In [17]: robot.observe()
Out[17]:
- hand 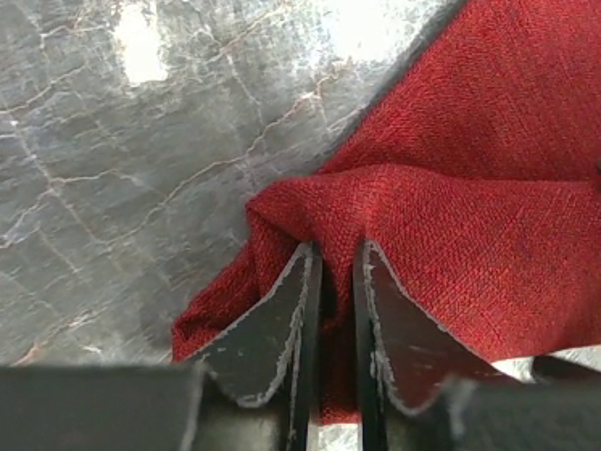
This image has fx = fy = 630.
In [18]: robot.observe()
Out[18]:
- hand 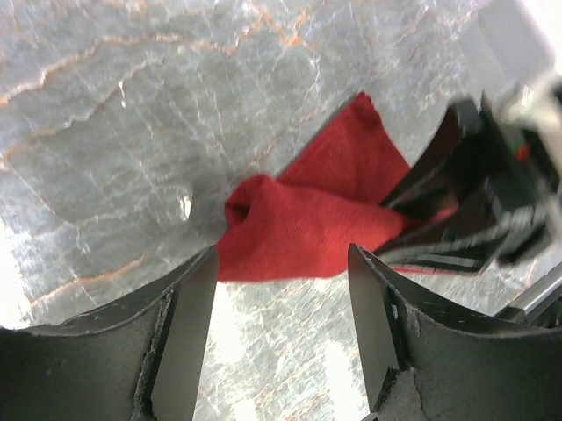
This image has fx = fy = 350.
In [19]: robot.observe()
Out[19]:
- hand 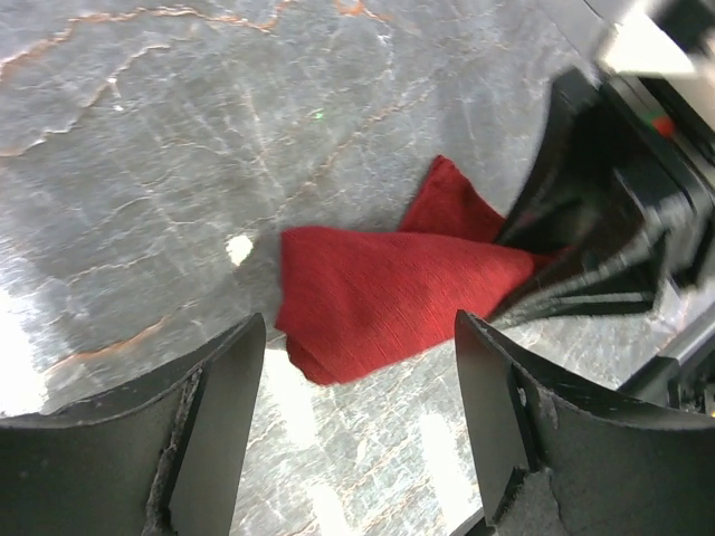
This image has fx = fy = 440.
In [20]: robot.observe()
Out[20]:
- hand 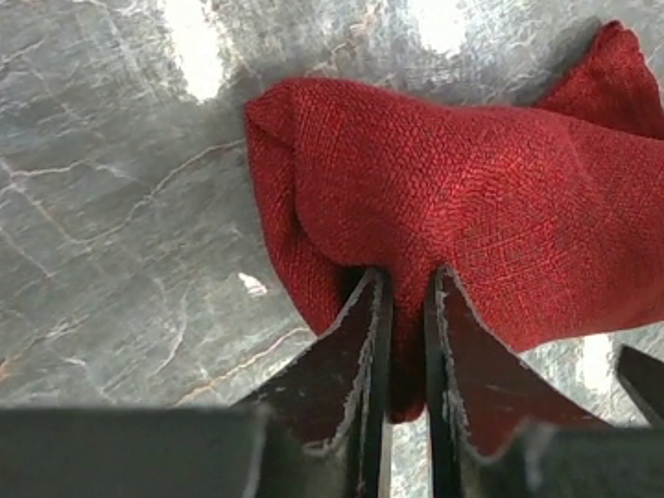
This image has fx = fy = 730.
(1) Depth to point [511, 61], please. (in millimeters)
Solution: Close to 179 mm.
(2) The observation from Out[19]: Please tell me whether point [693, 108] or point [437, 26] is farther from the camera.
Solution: That's point [437, 26].
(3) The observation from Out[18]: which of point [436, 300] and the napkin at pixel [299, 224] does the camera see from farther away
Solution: Probably the napkin at pixel [299, 224].
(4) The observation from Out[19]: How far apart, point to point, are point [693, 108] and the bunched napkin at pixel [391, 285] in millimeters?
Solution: approx 115 mm
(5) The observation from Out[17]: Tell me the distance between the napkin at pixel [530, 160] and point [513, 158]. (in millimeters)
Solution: My estimate is 8 mm.
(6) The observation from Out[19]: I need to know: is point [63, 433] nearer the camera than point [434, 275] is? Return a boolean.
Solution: True
